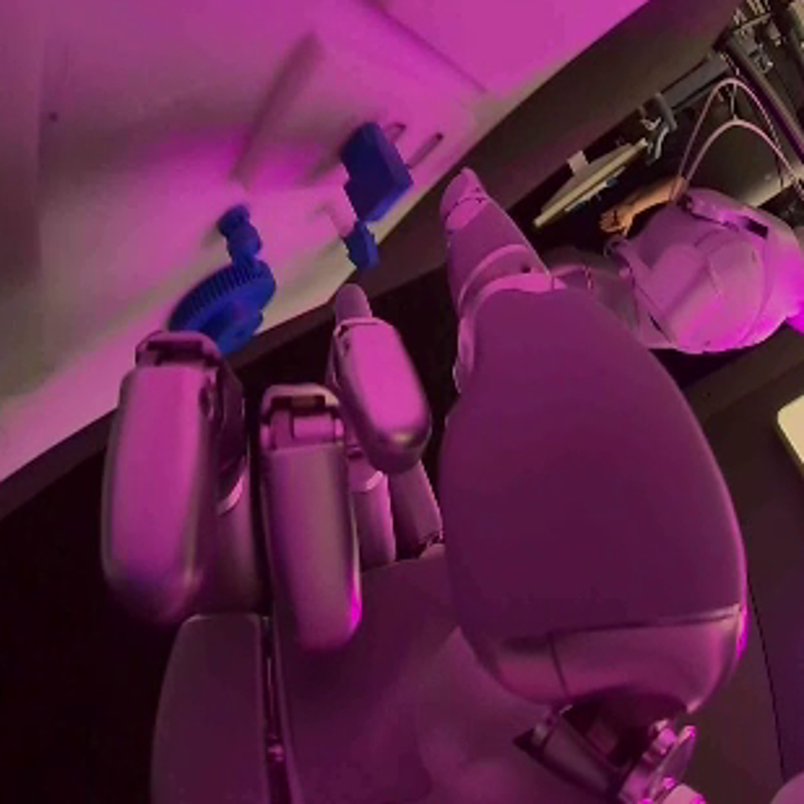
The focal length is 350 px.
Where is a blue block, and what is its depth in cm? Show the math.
Location: (375, 170)
Edges: (345, 189), (397, 154)
Size in the image = √((397 − 345)² + (189 − 154)²) = 63 px
True size ≈ 2.2 cm
Depth = focal length × true size / size in the image = 350 × 2.2 / 63 = 12.2 cm
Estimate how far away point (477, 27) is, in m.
0.104
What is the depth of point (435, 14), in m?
0.088
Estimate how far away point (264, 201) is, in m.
0.127
